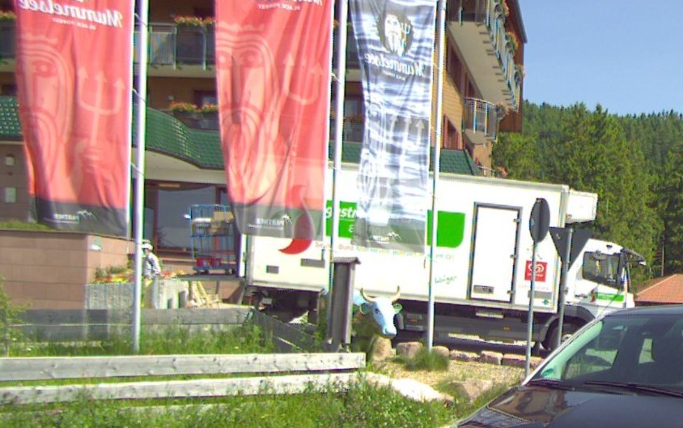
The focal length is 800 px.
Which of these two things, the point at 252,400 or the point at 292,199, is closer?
the point at 252,400

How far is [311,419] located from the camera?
886 centimetres

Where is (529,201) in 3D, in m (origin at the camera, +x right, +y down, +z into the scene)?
(2.58, -0.19, 10.86)

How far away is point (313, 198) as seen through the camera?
10.2 meters

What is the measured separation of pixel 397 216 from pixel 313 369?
4.50 metres

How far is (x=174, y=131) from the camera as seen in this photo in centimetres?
2710

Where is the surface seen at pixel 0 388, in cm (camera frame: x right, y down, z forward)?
(-303, 157, 800)

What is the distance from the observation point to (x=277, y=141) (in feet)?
33.0

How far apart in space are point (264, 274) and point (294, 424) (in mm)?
8785

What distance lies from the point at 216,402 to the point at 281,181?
106 inches

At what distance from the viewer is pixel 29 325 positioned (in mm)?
12331

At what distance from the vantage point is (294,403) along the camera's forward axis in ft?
29.5

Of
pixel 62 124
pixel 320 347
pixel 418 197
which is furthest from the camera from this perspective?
pixel 418 197

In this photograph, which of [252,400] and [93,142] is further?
[93,142]

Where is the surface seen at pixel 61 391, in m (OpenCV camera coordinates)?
(-2.60, 1.65, 8.21)

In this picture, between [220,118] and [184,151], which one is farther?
[184,151]

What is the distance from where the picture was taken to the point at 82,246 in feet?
72.1

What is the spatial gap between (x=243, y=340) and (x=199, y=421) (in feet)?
7.24

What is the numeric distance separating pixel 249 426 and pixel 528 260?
4.44m

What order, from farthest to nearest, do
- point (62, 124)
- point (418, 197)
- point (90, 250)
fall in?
point (90, 250), point (418, 197), point (62, 124)

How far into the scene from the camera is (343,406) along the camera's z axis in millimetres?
8978

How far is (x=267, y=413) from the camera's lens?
28.7 feet

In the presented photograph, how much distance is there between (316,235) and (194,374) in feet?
7.68
